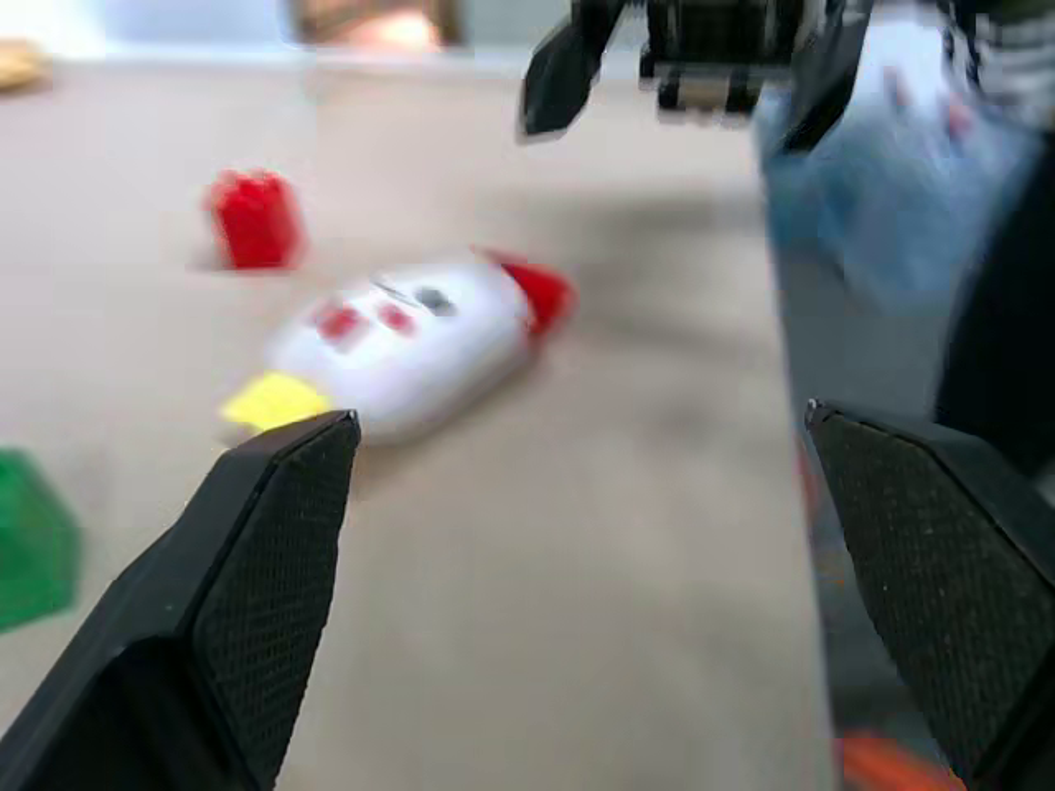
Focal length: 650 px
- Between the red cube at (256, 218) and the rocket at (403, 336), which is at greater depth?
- The red cube
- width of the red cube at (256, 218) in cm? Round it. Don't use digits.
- Four centimetres
